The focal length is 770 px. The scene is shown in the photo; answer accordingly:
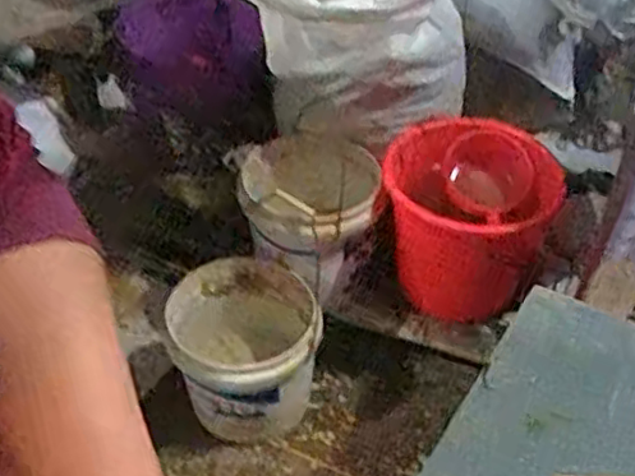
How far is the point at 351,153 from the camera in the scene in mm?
1509

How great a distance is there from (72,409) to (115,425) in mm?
15

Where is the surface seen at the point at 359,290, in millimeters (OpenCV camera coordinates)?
(92, 111, 1608)

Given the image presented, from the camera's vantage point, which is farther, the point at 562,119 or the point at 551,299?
the point at 562,119

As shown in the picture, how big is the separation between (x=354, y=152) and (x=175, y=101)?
1.678 ft

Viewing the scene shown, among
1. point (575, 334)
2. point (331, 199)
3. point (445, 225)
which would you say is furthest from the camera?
point (331, 199)

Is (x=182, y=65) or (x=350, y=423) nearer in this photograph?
(x=350, y=423)

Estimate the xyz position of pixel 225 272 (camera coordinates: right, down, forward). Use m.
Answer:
(-0.177, 0.073, 1.601)

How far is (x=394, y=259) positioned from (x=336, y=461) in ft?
1.39

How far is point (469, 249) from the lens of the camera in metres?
1.47

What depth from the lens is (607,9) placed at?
149.1 cm

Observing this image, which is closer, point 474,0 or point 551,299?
point 551,299

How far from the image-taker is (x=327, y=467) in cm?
152.8

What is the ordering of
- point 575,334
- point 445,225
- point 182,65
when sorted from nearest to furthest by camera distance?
point 575,334 < point 445,225 < point 182,65

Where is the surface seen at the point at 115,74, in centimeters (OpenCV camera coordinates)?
(-43.9, -36.1, 186.2)

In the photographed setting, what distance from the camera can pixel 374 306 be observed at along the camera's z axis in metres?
1.61

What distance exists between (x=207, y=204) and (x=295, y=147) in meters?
0.37

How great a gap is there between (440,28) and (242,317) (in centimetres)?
69.2

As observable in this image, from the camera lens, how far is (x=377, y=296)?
62.88 inches

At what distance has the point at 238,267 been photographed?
158.8 cm

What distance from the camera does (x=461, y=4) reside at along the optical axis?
1.71m

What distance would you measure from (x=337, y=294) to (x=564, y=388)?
3.749 feet

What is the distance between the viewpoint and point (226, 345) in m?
1.65
